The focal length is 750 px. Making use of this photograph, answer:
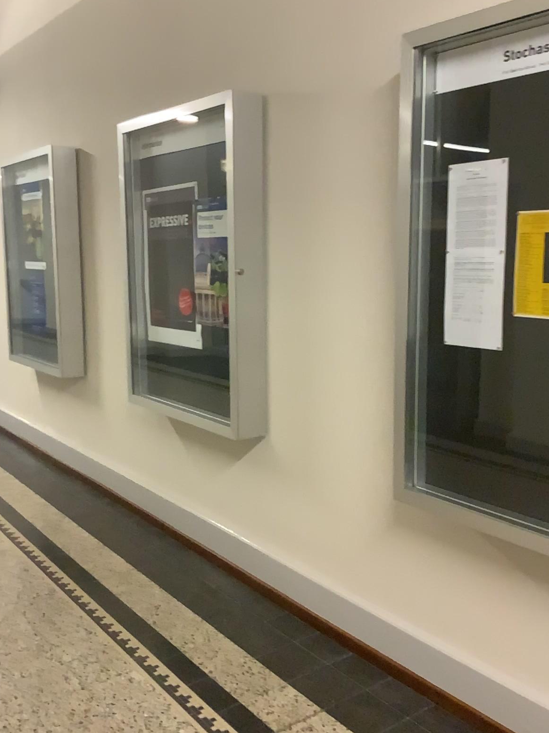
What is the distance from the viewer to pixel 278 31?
3.03 metres

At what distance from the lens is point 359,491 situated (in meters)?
2.92

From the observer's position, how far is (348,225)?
2825 mm

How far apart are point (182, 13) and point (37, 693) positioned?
10.0 ft

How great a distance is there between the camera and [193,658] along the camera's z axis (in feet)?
9.47

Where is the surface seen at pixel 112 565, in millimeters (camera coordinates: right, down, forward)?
(-800, 979, 3708)

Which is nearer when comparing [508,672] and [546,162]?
[546,162]

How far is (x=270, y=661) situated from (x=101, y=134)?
308 centimetres

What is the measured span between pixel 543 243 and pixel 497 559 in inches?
39.3

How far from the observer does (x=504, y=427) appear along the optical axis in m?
2.27

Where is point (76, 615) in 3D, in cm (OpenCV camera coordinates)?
(-84, 106, 322)

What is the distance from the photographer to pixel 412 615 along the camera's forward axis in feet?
8.97

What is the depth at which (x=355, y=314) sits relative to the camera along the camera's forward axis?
2.84 metres

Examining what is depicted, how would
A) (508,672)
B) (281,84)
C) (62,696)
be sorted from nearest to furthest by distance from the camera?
1. (508,672)
2. (62,696)
3. (281,84)

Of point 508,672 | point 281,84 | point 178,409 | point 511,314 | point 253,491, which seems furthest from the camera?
point 178,409

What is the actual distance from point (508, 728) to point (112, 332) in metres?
3.05

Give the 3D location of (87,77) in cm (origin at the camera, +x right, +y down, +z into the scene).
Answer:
(-115, -177, 454)

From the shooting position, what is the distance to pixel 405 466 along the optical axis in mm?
2664

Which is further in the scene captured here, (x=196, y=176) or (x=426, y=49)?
(x=196, y=176)

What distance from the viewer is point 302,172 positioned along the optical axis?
3.02 metres

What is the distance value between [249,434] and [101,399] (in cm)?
162

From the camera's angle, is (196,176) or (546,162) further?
(196,176)

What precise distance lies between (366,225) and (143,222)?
1.67 meters
